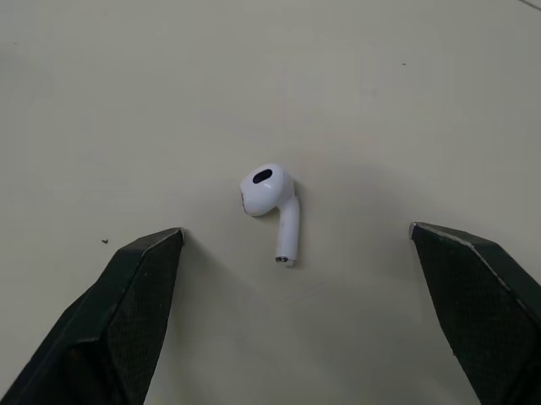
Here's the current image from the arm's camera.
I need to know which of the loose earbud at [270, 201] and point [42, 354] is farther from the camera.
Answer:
The loose earbud at [270, 201].
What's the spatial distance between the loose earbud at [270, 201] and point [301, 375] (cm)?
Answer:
4.9 centimeters.
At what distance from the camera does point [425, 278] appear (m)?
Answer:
0.089 meters.
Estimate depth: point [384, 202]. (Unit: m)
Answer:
0.106 meters.
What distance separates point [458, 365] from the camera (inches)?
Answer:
3.5 inches.
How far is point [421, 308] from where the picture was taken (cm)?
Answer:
9.5 centimeters.
